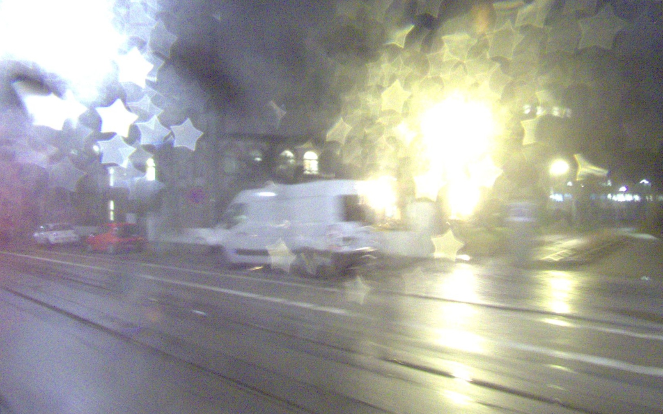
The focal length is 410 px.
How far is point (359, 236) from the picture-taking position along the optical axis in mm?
10542

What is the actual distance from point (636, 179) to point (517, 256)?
87.0 ft

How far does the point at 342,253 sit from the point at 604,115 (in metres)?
20.7

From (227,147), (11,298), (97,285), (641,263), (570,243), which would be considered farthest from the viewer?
(227,147)

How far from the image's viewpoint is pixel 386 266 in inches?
419

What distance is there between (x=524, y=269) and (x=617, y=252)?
21.6 ft

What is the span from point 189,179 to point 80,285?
81.0 feet

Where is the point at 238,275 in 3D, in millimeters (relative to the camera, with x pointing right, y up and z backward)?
(-2735, -1958, -11785)

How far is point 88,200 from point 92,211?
1410 mm

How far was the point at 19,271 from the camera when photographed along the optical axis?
12548mm

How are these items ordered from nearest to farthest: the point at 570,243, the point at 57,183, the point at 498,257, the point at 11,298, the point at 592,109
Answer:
the point at 11,298 < the point at 498,257 < the point at 570,243 < the point at 592,109 < the point at 57,183

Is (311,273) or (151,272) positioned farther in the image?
(151,272)

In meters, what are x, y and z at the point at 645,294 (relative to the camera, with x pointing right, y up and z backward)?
(6.00, -1.64, -8.20)

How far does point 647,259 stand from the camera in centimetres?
1314

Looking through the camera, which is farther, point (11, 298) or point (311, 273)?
point (311, 273)

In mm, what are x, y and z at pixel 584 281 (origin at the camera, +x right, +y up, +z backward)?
(5641, -1626, -9496)

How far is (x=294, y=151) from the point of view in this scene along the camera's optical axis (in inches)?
1344

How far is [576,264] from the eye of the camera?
11689mm

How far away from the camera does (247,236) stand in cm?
1184

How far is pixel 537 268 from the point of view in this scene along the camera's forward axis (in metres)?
11.5

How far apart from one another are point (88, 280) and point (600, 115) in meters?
26.0

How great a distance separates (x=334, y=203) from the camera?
33.0ft

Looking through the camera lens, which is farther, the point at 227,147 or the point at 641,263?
the point at 227,147
